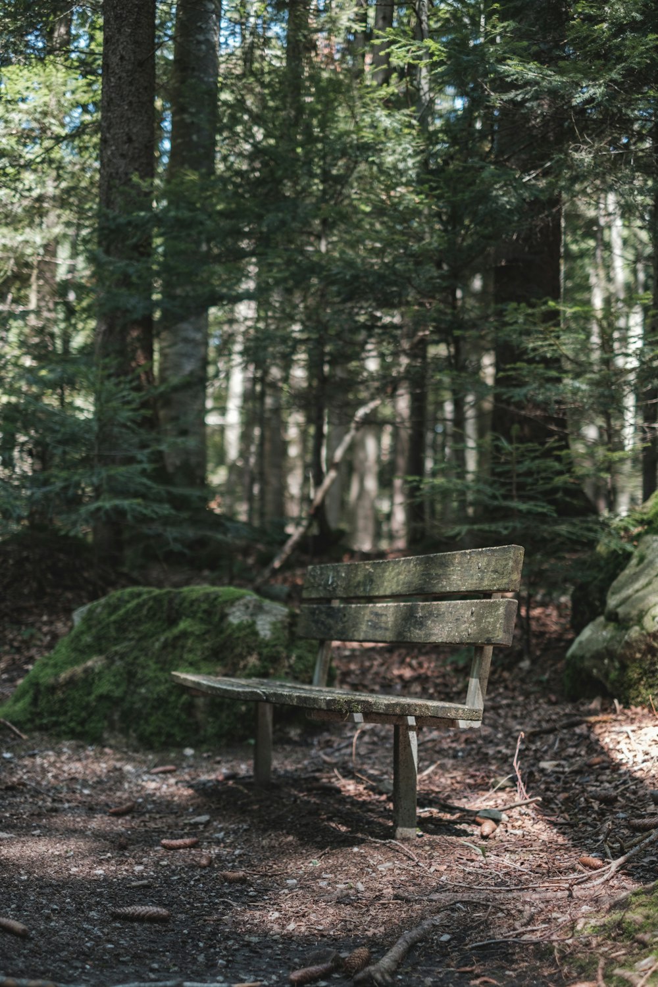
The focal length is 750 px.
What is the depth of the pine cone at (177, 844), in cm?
395.9
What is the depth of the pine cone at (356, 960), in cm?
259.4
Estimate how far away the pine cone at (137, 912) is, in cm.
299.8
